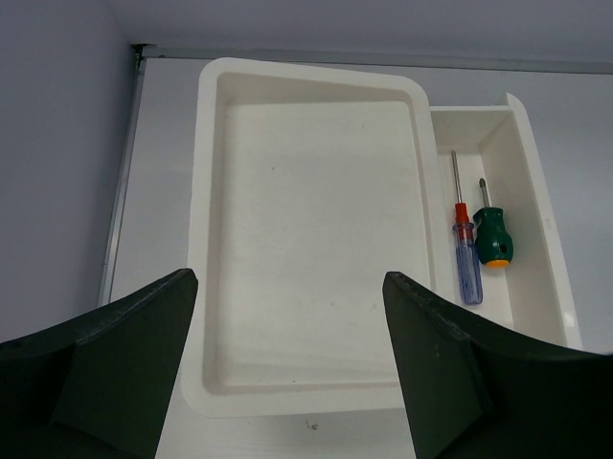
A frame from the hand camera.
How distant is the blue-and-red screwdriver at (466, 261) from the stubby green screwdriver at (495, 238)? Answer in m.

roughly 0.034 m

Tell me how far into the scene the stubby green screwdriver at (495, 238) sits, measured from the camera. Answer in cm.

About 35.4 cm from the camera.

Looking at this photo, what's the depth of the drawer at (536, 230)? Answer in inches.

12.9 in from the camera.

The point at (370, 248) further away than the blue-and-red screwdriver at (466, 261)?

No

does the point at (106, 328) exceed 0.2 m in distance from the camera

No

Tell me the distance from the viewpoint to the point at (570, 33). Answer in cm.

That's 59.6 cm.

